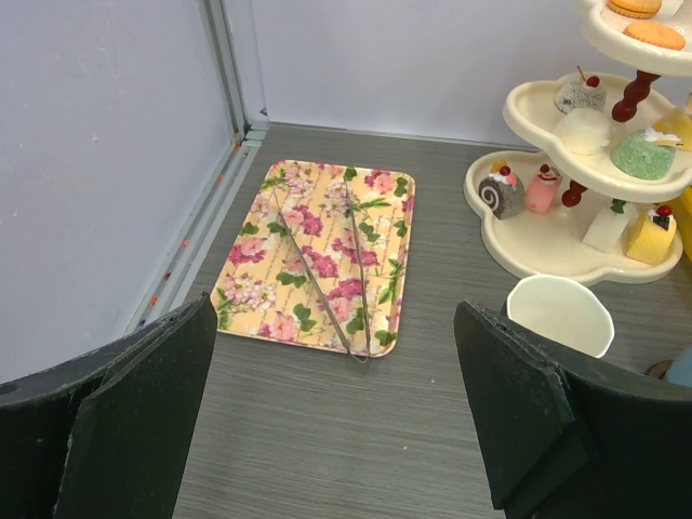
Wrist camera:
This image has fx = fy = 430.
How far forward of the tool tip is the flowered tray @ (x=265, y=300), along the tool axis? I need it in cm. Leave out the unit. 19.7
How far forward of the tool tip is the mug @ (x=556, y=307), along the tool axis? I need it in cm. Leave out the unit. 12.4
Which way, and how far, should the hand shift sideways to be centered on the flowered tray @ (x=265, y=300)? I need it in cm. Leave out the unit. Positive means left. 8.8
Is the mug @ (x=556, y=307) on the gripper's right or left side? right
